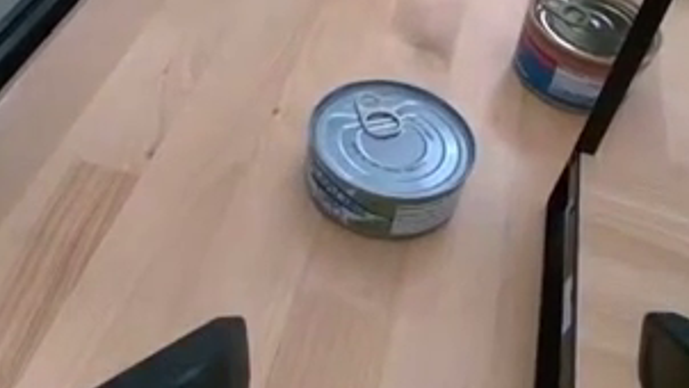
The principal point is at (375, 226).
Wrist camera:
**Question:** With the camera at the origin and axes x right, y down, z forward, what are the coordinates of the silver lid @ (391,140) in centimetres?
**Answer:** (0.7, -4.3, 37.6)

